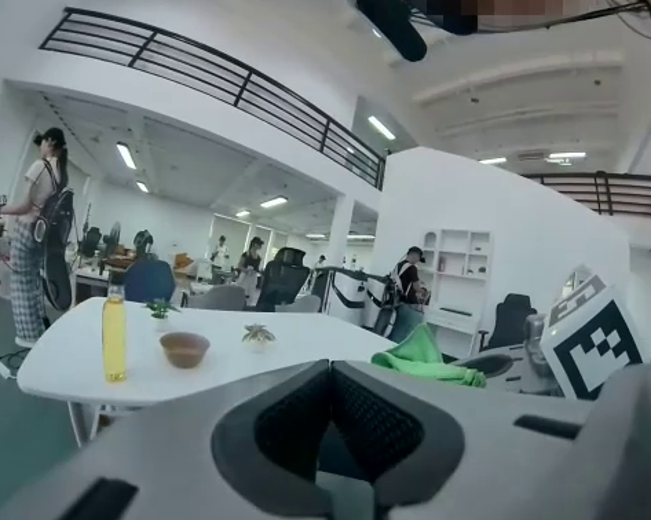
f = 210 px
depth from camera for the spot at pixel column 496, row 209
2.27 metres
Checking: how far is the cloth located at column 425, row 361 from my camera right now?
0.19 metres
Report the depth value at the brown bowl located at column 183, row 351.
0.38 metres
what is distance of the small plant located at column 259, row 334 to the camera
0.52 metres
Depth estimate for the spot at pixel column 319, row 147, please.
3.08 metres
How long would a straight line from the small plant located at column 259, row 334 to the cloth located at column 425, row 361 be?
0.45 metres
For this image, determine the depth of the spot at pixel column 222, row 231.
5.36 metres
